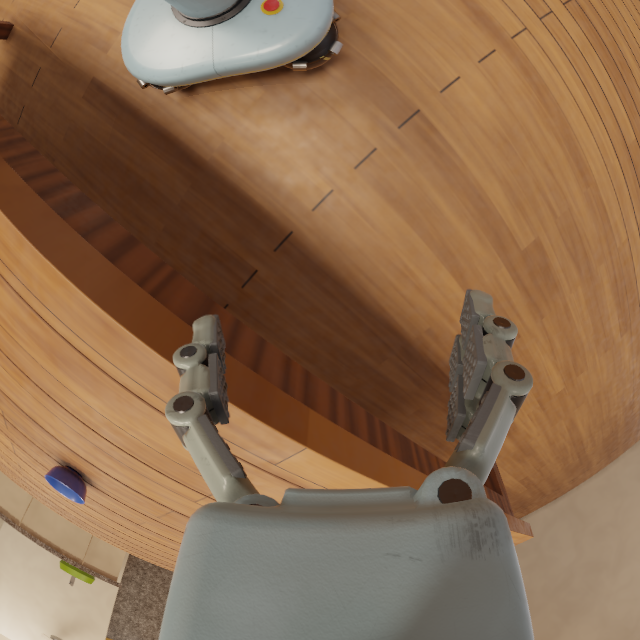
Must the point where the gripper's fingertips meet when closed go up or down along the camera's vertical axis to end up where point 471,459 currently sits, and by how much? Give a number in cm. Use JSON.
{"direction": "down", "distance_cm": 3.0}

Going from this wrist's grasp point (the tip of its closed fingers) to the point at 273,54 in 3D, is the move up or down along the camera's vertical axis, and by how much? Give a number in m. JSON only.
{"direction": "up", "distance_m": 0.539}

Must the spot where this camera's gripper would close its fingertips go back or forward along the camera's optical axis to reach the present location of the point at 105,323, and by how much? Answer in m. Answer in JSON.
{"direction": "forward", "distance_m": 0.086}

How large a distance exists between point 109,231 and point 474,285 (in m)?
1.056

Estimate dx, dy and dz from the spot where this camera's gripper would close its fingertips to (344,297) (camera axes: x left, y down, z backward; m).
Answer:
(-0.073, -0.081, -0.876)

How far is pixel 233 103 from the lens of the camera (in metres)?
0.689

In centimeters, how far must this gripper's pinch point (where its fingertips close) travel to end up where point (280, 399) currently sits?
21.3

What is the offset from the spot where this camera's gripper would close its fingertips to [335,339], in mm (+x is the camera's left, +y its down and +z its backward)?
(-47, 68, -972)

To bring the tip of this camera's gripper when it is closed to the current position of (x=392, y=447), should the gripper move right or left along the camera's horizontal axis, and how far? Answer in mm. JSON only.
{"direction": "right", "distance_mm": 124}

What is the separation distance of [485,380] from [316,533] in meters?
0.076

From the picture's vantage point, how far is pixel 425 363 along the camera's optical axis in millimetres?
1168

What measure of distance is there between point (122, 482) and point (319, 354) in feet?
2.742

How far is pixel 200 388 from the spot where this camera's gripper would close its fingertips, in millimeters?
73

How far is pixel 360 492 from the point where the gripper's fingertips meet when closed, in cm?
9.5

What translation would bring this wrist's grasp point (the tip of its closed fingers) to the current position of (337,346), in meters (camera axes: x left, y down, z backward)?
(-0.056, 0.096, -0.989)

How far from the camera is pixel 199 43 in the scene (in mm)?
408

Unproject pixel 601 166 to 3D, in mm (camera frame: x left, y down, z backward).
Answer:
(-1053, -574, -668)

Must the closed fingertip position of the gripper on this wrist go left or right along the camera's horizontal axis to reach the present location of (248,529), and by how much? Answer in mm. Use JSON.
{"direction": "left", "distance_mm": 23}

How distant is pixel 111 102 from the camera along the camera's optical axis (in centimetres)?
64.5

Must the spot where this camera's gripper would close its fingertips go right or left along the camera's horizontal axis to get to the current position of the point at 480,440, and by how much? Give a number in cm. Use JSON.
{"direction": "right", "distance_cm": 2.9}
